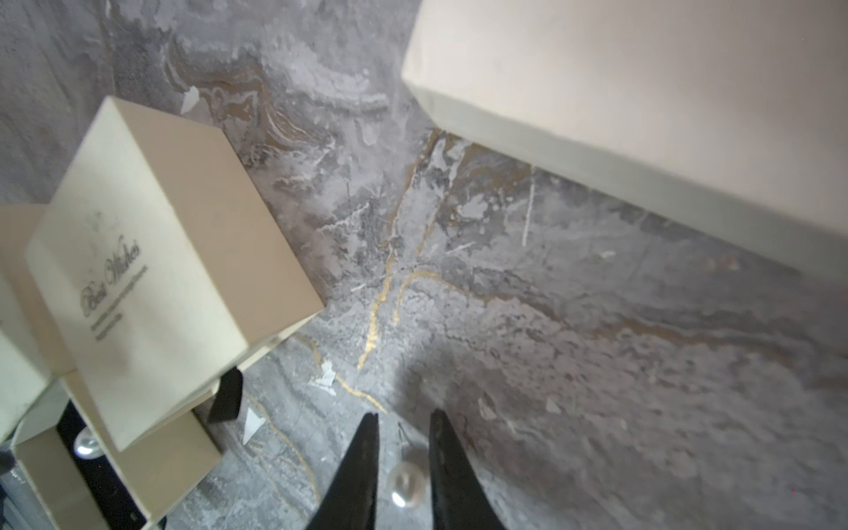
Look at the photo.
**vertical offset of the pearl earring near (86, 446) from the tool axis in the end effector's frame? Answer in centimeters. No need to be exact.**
4 cm down

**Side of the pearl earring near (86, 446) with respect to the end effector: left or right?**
left

